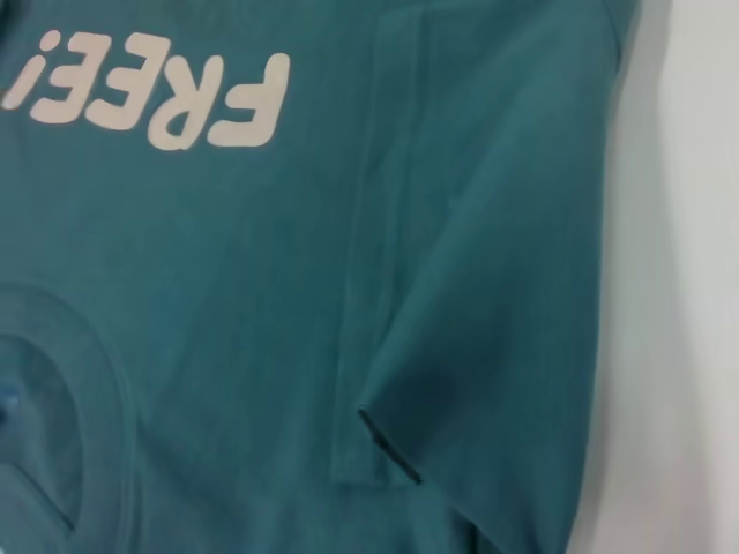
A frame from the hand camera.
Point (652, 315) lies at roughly 24.1 cm from the camera.
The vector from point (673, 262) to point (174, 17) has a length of 27.3 cm.
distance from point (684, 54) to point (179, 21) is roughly 24.4 cm
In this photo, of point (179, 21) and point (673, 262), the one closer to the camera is point (673, 262).
